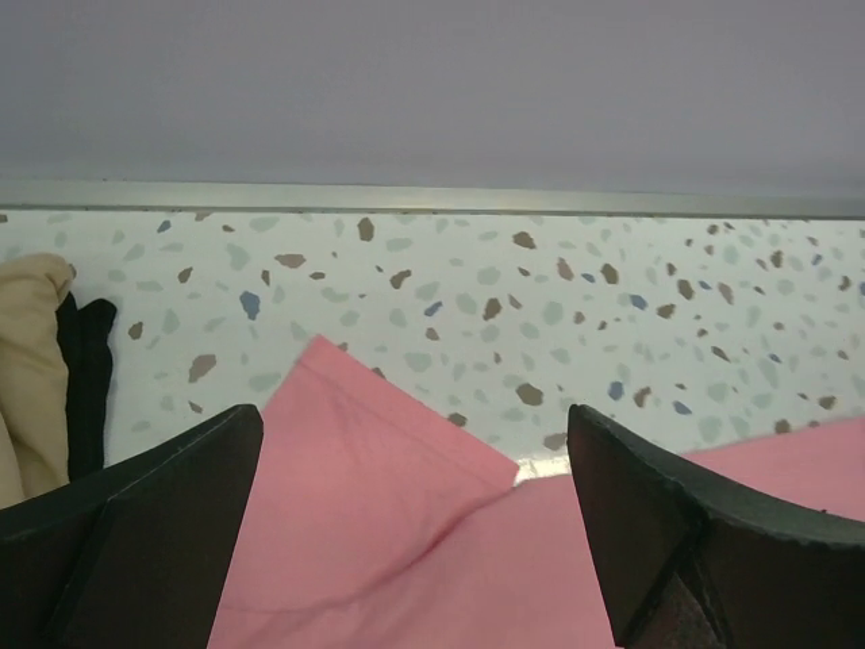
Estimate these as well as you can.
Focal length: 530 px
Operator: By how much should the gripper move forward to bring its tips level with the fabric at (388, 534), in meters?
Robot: 0.046 meters in the pointing direction.
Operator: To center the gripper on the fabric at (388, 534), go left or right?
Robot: Hmm, left.
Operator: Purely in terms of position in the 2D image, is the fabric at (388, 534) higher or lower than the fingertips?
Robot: The fabric at (388, 534) is lower in the 2D image.
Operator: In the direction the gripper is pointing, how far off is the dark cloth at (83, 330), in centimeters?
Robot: 13.7 centimeters or so.
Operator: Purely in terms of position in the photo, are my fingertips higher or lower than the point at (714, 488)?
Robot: The fingertips are higher in the photo.
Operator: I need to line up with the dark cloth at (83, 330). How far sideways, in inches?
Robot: Estimate: 8.4 inches left.
